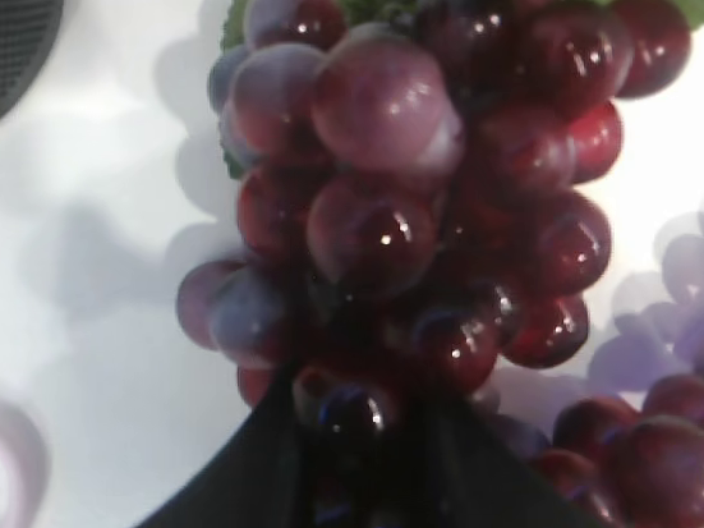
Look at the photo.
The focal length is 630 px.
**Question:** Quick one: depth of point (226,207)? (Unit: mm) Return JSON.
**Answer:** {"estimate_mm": 134}

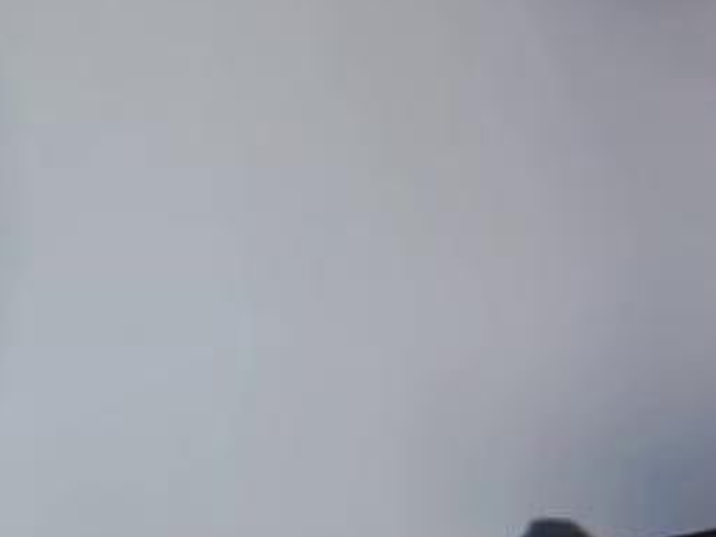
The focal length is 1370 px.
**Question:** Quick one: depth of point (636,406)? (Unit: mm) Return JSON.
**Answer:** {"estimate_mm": 357}

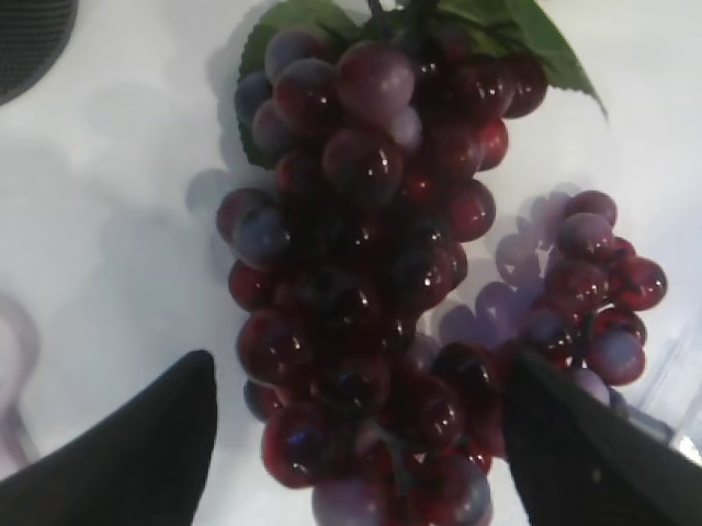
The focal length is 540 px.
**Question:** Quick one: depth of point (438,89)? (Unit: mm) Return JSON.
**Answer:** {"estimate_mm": 145}

